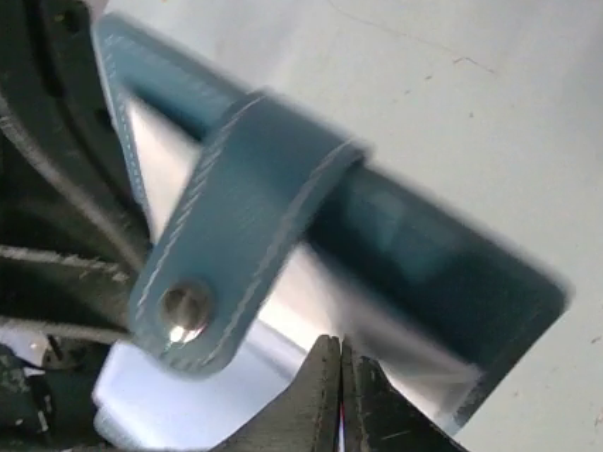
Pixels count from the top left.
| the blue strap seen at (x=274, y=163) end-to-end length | 4.9 cm |
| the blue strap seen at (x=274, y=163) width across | 2.1 cm |
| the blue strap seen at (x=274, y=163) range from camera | 10.0 cm |
